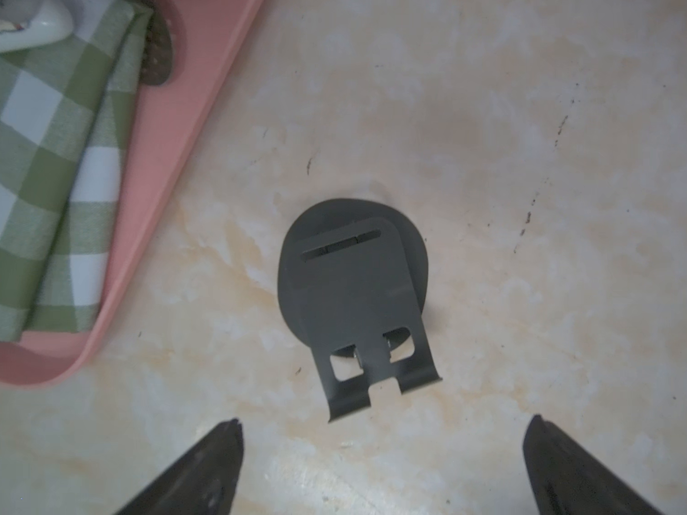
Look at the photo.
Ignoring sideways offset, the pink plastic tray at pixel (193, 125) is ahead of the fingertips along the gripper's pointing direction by 10 centimetres.
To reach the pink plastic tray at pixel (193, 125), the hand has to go left.
